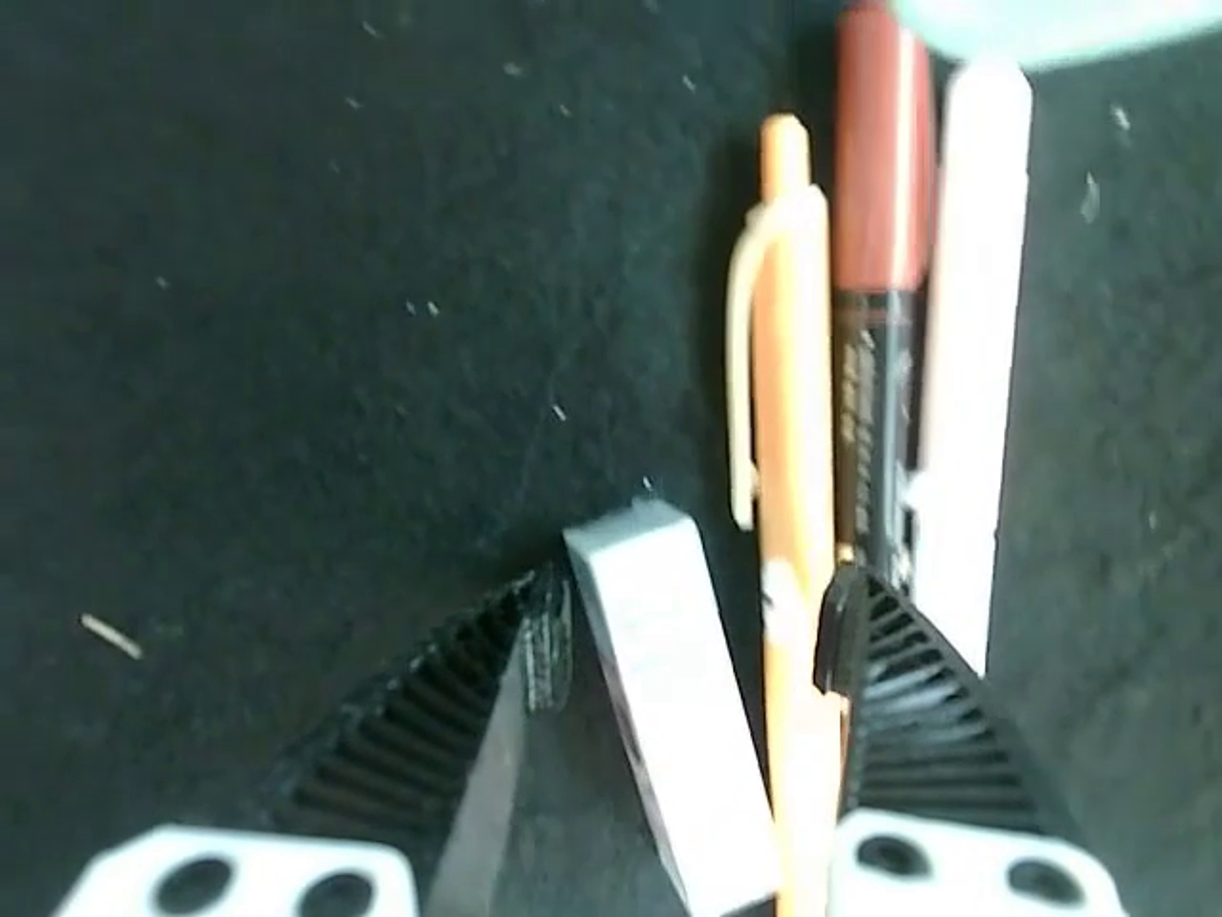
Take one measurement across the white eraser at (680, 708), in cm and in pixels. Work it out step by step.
Real size: about 1.9 cm
Edges: (621, 725), (739, 692)
Apparent size = sqrt((739 - 621)^2 + (725 - 692)^2) = 123 px
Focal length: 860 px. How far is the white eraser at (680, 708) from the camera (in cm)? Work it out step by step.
Depth = focal length * real size / apparent size = 860 * 1.9 / 123 = 13.3 cm
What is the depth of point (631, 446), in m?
0.143
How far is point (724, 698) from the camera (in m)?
0.135
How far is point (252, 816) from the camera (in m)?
0.082
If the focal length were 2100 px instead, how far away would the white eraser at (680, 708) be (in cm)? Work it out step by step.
Depth = focal length * real size / apparent size = 2100 * 1.9 / 123 = 32.4 cm
